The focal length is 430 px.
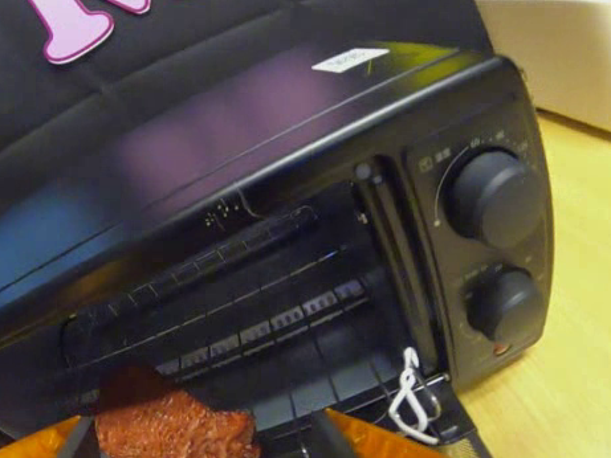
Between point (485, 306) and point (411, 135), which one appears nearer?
point (411, 135)

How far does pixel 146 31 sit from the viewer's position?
1.793 ft

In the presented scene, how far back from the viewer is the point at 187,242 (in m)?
0.123

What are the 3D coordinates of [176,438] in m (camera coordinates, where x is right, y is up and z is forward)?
(-0.050, -0.103, 0.159)

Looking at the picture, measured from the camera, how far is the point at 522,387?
21.1 cm

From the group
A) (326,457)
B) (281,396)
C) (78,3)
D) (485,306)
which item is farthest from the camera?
(78,3)

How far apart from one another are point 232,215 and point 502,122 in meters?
0.099

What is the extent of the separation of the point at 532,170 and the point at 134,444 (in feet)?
0.674

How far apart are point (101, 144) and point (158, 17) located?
0.240 metres

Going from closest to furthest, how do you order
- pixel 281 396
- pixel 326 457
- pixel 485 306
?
1. pixel 326 457
2. pixel 485 306
3. pixel 281 396

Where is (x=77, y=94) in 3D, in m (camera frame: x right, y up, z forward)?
(-0.320, 0.234, 0.544)

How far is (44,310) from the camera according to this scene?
123 millimetres

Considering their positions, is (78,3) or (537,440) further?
(78,3)

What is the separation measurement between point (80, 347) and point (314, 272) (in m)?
0.186

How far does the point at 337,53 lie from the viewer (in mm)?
225

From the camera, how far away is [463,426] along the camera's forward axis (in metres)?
0.166

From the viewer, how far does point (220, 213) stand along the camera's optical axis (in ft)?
0.400

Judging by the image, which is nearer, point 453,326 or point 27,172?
point 453,326

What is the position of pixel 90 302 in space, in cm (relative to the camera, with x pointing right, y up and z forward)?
(-6.8, -2.7, 12.6)

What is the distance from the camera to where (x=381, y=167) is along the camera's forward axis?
0.437 feet

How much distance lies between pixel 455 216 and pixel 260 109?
9.8 cm

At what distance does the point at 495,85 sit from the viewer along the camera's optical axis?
128 mm

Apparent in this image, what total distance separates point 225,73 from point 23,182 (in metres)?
0.362
